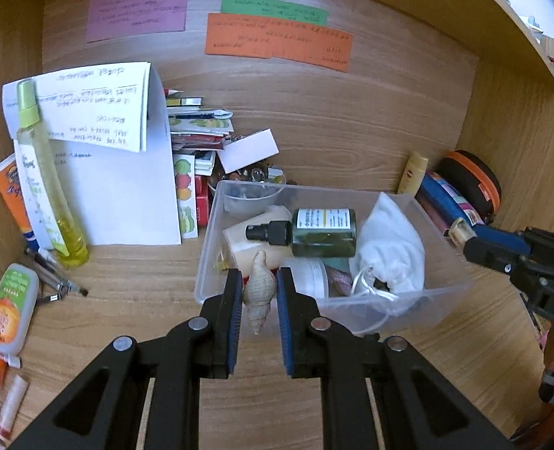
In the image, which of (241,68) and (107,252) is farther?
(241,68)

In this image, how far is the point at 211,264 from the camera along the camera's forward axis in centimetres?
20.1

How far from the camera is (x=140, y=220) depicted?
259mm

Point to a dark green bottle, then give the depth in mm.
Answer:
[318, 233], 192 mm

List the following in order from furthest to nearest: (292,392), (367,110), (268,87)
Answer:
(367,110) → (268,87) → (292,392)

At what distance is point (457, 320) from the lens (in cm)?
24.3

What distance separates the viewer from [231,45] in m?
0.264

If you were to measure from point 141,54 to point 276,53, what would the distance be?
186 mm

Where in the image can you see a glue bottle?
(11, 308)

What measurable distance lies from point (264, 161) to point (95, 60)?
11.63 inches

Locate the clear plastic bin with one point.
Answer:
(448, 288)

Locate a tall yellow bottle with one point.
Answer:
[44, 178]

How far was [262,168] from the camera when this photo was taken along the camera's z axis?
32.9cm

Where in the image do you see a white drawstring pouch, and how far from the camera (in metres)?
(391, 251), 0.195 metres

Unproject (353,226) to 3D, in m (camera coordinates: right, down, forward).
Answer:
(0.059, 0.002, 0.187)

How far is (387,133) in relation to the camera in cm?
39.8

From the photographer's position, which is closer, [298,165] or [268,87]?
[268,87]

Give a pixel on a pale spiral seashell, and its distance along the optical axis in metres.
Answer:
(259, 294), 0.122 metres

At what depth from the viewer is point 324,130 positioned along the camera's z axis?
37.3 centimetres

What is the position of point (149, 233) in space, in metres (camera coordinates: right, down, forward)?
(-0.152, 0.011, 0.271)

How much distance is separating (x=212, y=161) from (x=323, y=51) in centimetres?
22.9

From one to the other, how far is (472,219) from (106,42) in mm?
620

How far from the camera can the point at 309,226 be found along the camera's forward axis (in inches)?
7.59
